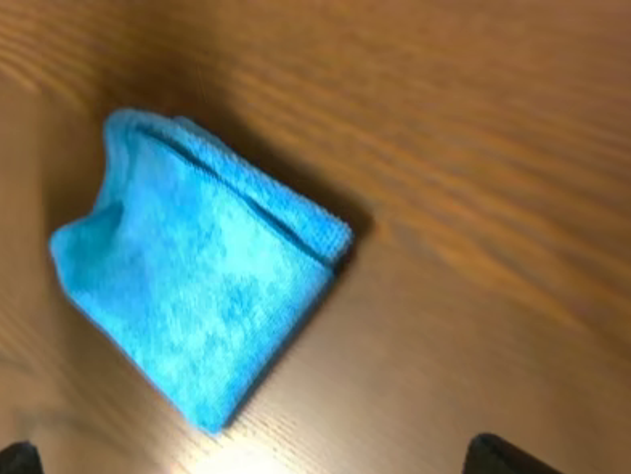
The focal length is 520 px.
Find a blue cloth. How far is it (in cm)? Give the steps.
Position in the image: (195, 259)
Opposite edges: (120, 346), (245, 160)
Size in the image = √((245 − 120)² + (346 − 160)²) = 224 px
Physical size ≈ 12.7 cm
Distance from the camera = focal length × physical size ÷ size in the image = 520 × 12.7 ÷ 224 = 29.5 cm
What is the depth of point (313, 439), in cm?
28.0
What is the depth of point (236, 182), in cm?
28.4
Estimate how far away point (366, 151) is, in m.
0.29
